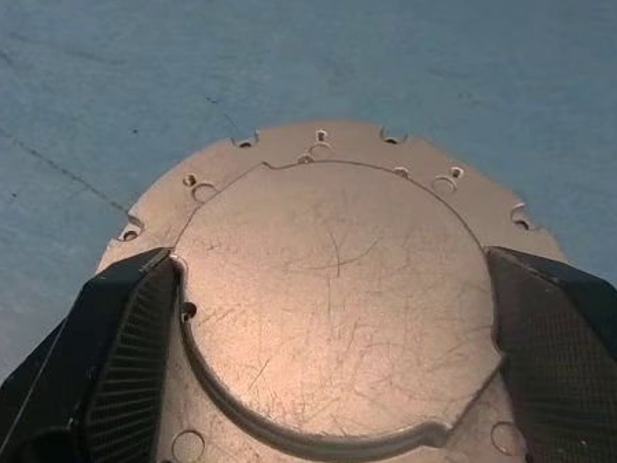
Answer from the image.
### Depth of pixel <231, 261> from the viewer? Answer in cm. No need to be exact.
approximately 10 centimeters

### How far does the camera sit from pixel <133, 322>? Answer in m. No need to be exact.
approximately 0.08 meters

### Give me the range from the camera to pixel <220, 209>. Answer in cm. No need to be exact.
approximately 11 centimeters

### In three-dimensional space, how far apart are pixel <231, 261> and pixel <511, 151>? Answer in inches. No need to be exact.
approximately 4 inches

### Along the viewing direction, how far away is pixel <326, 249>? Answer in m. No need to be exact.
approximately 0.10 meters

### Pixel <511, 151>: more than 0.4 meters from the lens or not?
nope

